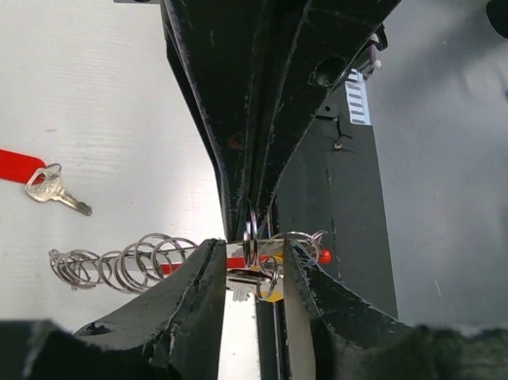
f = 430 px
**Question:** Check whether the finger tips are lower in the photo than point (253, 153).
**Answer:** Yes.

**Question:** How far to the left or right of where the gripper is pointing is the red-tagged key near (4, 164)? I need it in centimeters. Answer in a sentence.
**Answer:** I'd say 19.4 cm left.

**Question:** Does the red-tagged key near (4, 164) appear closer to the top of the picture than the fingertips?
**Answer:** Yes.

